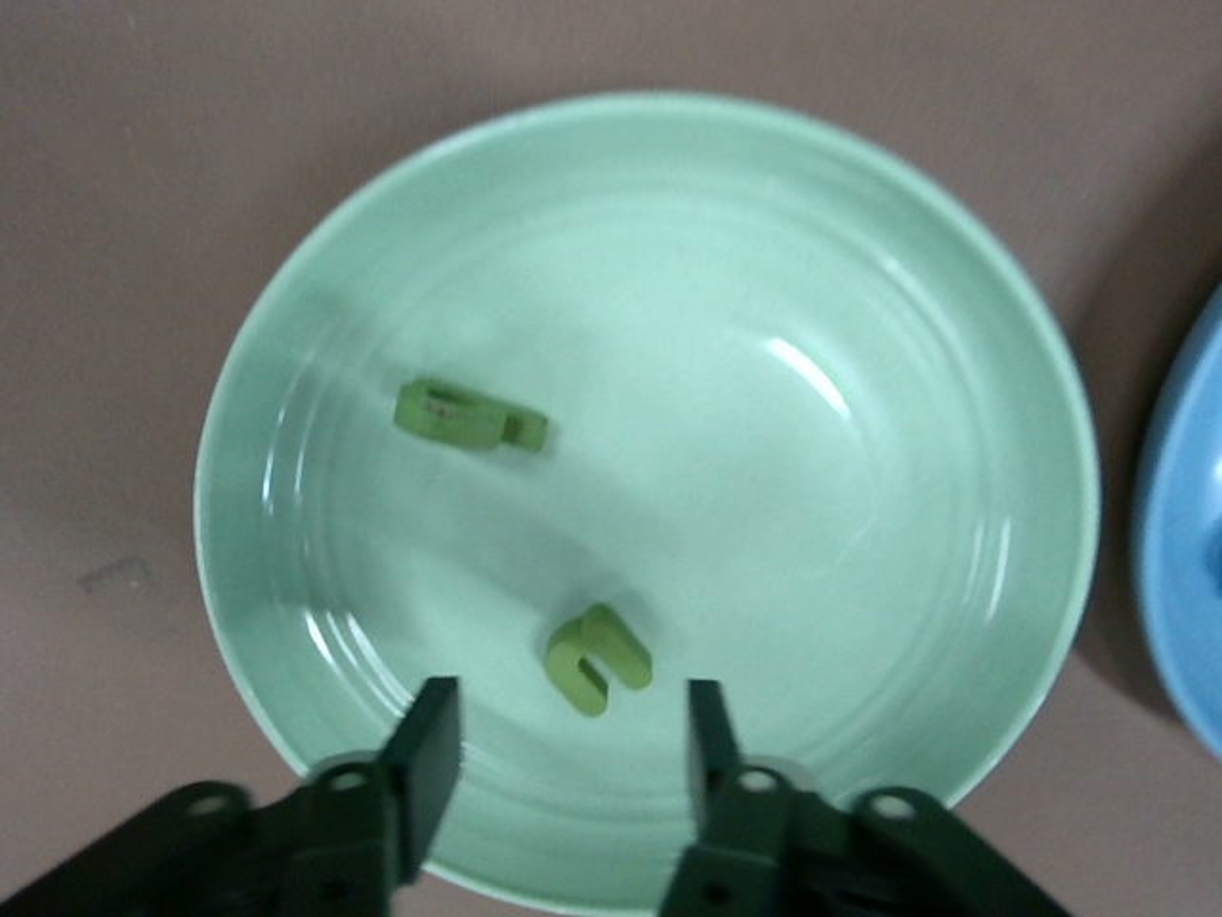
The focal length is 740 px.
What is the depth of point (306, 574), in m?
0.177
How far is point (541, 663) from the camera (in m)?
0.194
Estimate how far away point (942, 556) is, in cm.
18.1
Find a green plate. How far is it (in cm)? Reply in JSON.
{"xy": [917, 308], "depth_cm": 15.9}
